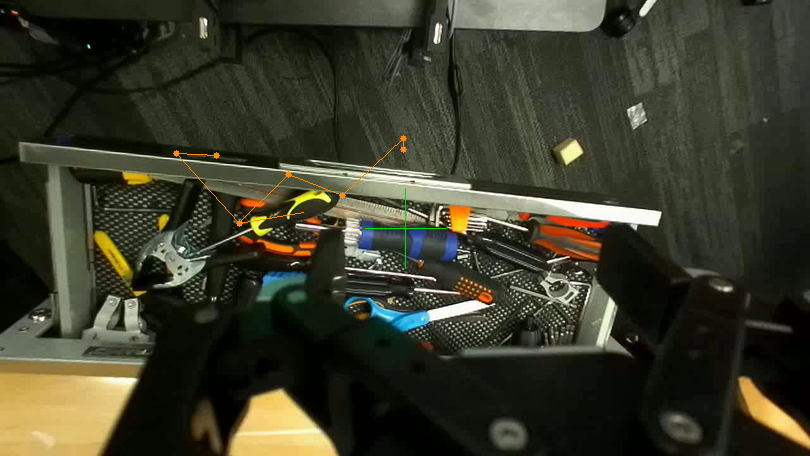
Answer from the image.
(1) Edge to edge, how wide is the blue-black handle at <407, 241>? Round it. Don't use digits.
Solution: Four centimetres
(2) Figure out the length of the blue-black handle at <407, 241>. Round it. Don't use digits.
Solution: Twelve centimetres
